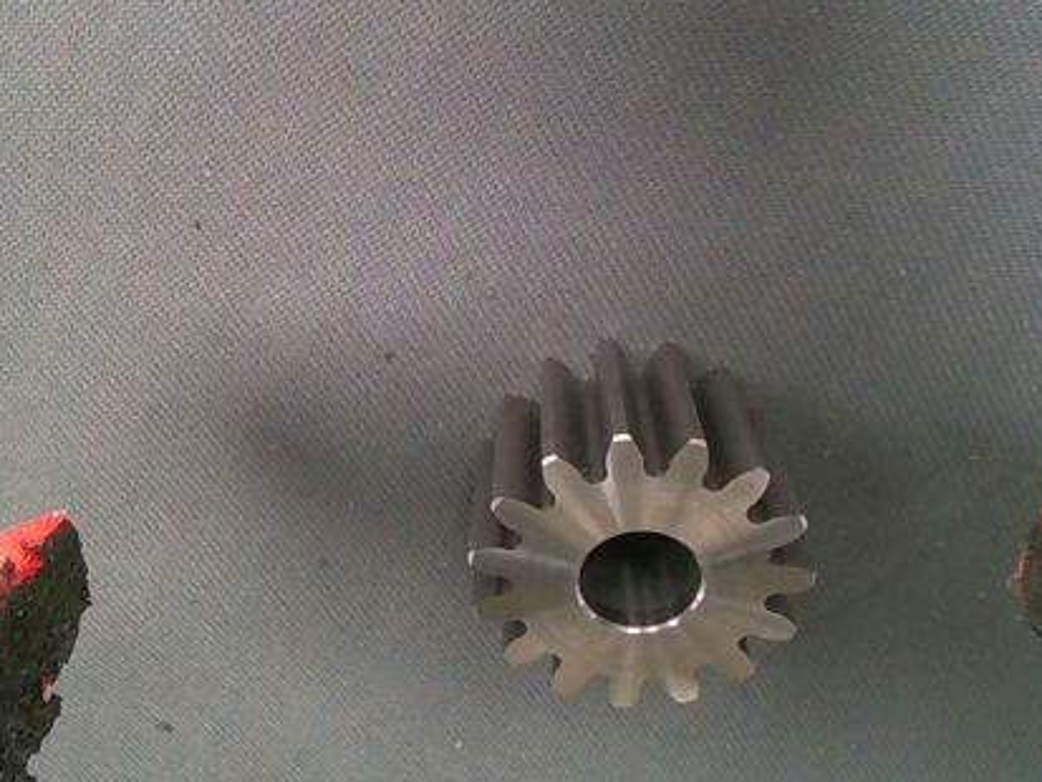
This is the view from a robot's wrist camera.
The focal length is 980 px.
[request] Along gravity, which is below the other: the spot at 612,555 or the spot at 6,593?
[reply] The spot at 612,555.
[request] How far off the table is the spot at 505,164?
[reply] 0.0 cm.
